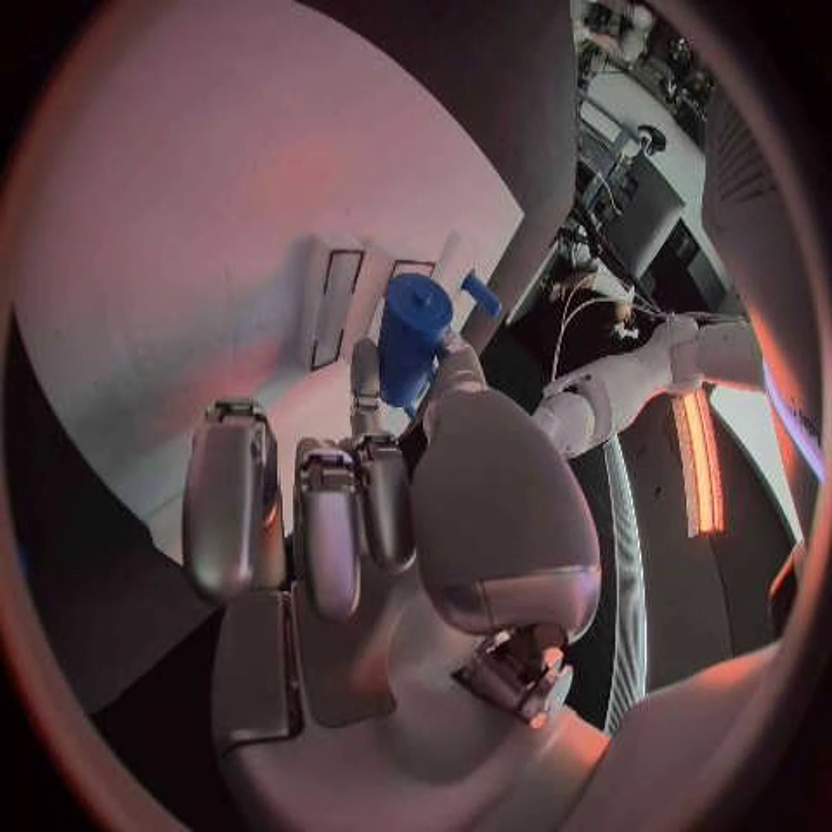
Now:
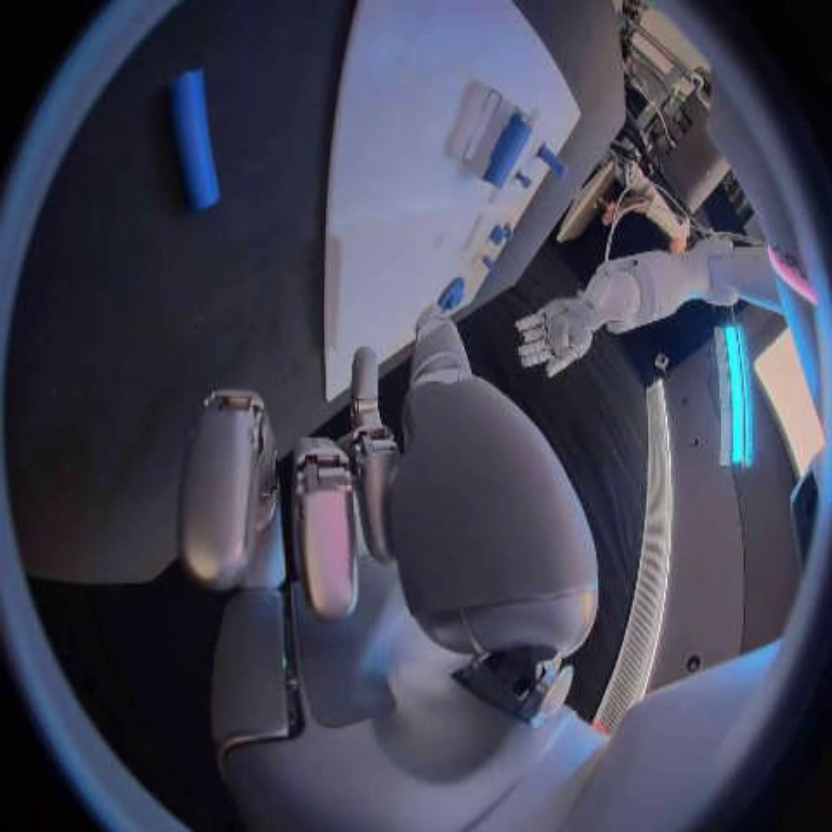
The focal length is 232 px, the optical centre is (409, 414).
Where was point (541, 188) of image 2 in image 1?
[477, 306]
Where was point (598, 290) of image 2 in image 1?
[545, 423]
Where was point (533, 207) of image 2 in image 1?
[468, 325]
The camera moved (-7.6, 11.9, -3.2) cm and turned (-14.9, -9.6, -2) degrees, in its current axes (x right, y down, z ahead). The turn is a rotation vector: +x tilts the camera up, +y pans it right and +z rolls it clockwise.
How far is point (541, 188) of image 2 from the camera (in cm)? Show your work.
Match in image 1: (477, 306)
Lens distortion: too large to triangulate
Depth by eye ≈ 30.9 cm
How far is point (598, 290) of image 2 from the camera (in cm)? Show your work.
Match in image 1: (545, 423)
Lens distortion: too large to triangulate
Depth by eye ≈ 31.4 cm
